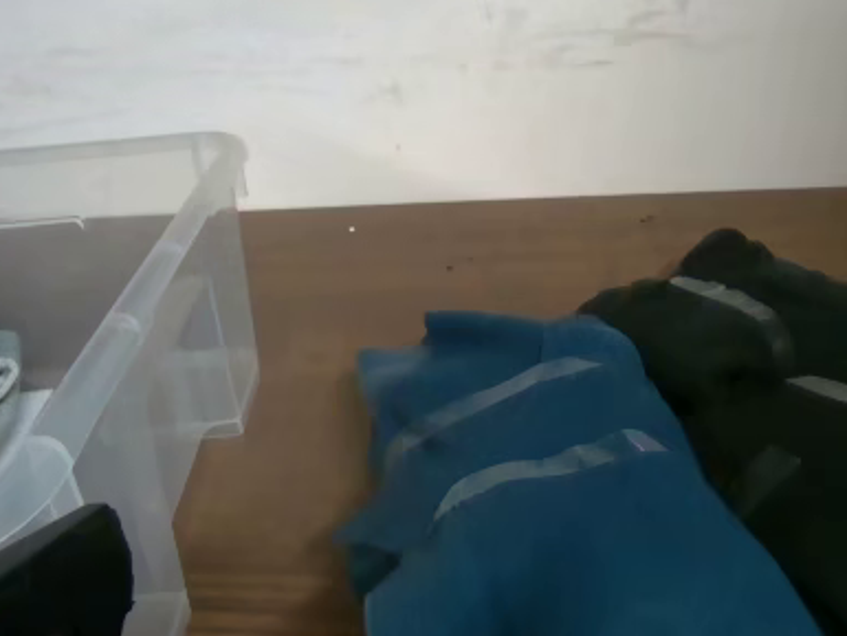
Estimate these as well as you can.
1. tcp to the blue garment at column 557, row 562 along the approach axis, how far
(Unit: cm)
7.7 centimetres.
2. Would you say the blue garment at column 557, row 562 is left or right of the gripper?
Right.
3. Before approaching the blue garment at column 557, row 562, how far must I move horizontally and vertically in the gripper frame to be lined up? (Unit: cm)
Right: 2.5 centimetres; down: 8.3 centimetres.
